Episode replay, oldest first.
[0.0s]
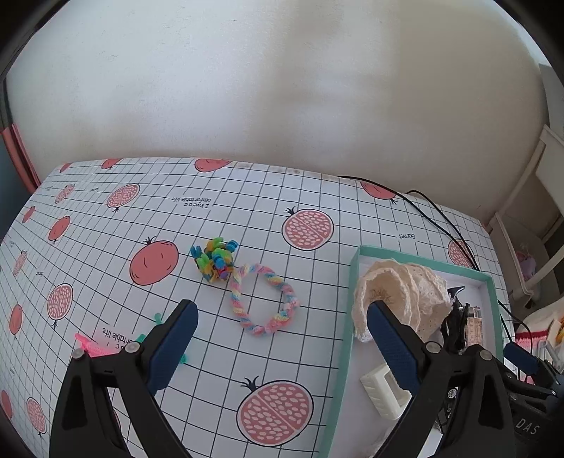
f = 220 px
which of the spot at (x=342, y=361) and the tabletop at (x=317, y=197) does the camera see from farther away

tabletop at (x=317, y=197)

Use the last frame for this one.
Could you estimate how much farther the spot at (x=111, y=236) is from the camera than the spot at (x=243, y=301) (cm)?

3.8

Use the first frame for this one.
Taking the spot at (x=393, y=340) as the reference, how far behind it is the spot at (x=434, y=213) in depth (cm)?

23.3

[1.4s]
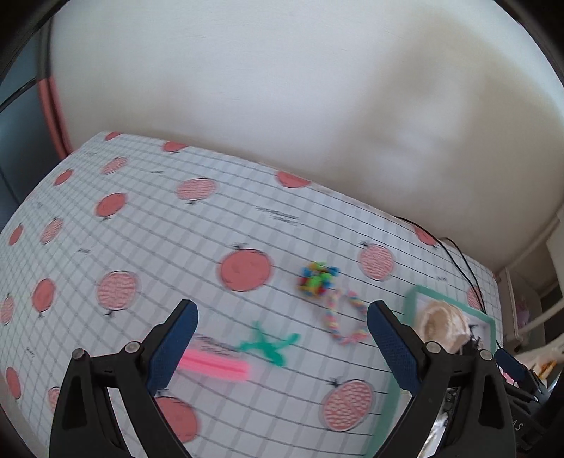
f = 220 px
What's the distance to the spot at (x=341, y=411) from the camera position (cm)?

18.5

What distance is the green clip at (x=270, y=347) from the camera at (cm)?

22.5

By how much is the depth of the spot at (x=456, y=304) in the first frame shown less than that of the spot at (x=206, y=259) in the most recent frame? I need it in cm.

11.9

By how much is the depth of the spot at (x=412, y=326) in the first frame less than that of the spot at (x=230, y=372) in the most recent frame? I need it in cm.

3.8

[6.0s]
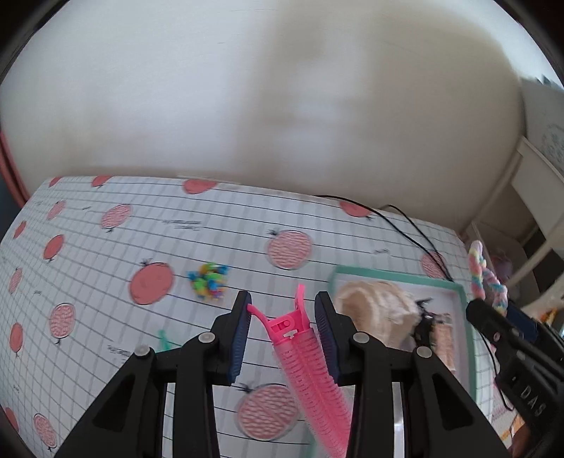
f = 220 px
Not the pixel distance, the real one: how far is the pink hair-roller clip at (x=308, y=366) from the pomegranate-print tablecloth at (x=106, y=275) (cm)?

31.3

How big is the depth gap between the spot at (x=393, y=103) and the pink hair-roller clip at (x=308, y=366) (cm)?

17.9

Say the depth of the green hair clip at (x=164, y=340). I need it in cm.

20.8

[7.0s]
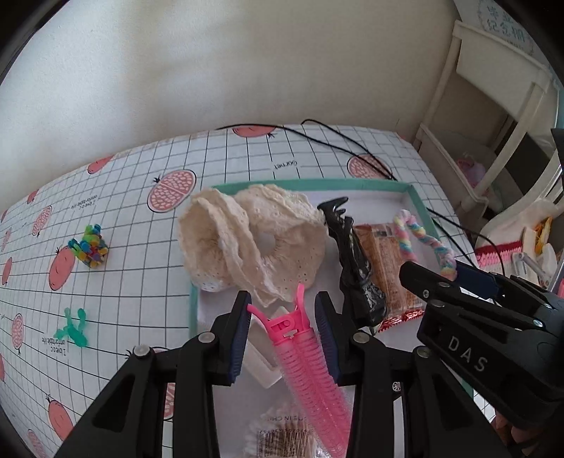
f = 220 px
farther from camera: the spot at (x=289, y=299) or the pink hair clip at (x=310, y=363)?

spot at (x=289, y=299)

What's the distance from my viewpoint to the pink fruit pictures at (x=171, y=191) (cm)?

23.6

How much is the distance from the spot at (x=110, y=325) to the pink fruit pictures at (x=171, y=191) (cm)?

17.0

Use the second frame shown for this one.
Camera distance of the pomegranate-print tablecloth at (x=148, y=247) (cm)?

27.5

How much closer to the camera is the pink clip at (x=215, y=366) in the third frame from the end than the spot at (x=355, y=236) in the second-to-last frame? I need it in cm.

14.7

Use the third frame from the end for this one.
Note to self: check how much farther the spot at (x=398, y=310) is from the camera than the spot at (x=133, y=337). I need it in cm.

7.1

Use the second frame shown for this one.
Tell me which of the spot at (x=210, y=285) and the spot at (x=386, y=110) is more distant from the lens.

spot at (x=386, y=110)

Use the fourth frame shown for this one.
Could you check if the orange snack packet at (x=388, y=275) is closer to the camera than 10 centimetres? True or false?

False

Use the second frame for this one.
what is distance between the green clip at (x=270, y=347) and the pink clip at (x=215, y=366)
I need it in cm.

6.7

